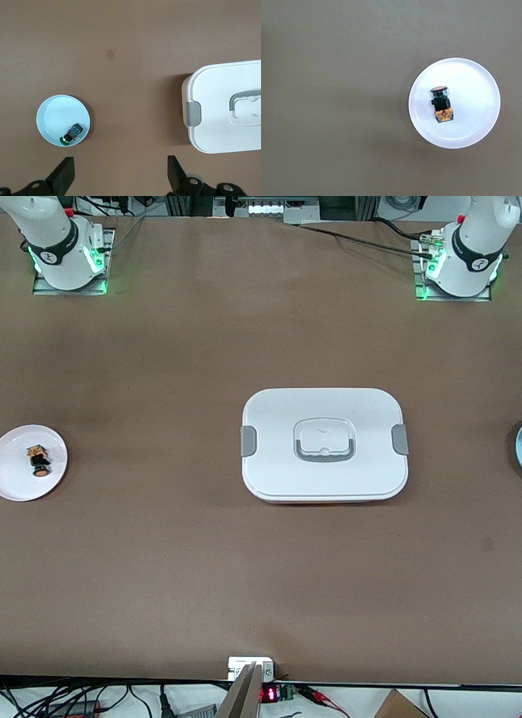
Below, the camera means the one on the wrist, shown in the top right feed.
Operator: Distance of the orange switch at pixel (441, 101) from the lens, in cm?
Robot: 52.0 centimetres
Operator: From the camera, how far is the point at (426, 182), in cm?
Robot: 57.9 centimetres
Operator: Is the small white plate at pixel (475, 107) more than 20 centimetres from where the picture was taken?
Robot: Yep
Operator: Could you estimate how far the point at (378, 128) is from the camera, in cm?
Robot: 57.1 centimetres
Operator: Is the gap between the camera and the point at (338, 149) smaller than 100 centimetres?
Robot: Yep
